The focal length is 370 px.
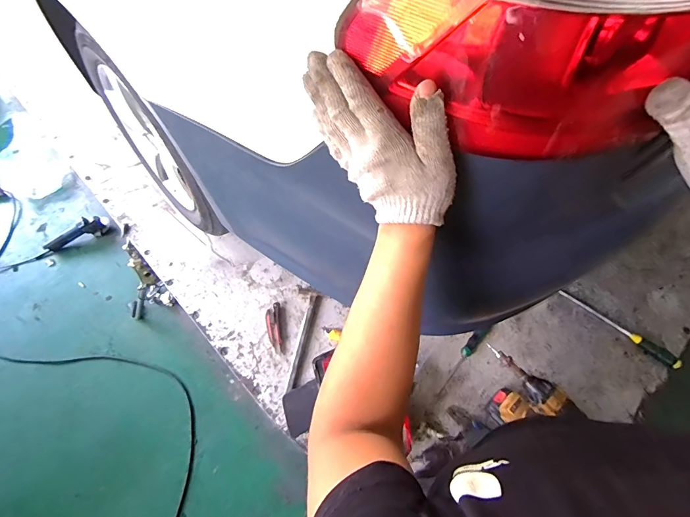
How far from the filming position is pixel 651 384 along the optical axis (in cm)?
100.3

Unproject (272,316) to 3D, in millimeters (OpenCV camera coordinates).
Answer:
(-214, 170, 1080)

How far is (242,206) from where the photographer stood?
27.62 inches

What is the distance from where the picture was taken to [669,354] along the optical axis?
1014mm

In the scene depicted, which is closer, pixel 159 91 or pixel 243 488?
pixel 159 91

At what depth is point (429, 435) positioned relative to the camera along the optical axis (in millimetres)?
924

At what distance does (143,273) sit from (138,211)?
226 mm

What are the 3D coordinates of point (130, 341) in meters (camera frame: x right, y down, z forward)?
(-0.936, 0.363, 1.594)

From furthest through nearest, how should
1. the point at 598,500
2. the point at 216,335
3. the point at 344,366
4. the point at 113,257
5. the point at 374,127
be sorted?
the point at 113,257 → the point at 216,335 → the point at 344,366 → the point at 374,127 → the point at 598,500

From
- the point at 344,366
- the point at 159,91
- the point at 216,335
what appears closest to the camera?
the point at 344,366

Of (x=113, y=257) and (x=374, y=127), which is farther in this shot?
(x=113, y=257)

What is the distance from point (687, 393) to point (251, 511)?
1.736 m

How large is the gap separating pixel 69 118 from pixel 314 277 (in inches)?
60.57

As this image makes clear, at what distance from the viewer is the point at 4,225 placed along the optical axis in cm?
193.9

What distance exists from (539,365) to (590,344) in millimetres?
170

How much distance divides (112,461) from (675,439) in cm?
171.8

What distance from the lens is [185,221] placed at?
49.70 inches

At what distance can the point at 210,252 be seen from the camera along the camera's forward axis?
1.210 meters

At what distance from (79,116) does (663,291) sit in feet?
7.436

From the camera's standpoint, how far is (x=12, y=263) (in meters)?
1.824

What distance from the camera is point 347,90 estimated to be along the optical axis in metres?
0.332

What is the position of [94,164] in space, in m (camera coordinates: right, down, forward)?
(-0.969, -0.363, 1.416)

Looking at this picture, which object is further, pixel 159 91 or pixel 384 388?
pixel 159 91
